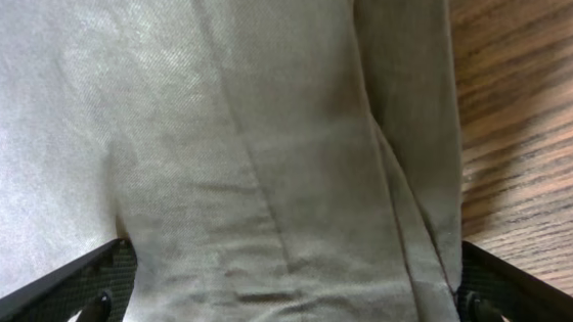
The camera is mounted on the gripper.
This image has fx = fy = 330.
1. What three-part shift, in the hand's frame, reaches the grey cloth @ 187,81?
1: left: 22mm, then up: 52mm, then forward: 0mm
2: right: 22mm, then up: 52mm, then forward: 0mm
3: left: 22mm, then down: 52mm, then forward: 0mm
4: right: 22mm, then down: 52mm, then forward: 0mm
1
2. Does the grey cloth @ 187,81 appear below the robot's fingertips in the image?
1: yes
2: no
2
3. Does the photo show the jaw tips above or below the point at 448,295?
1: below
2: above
2
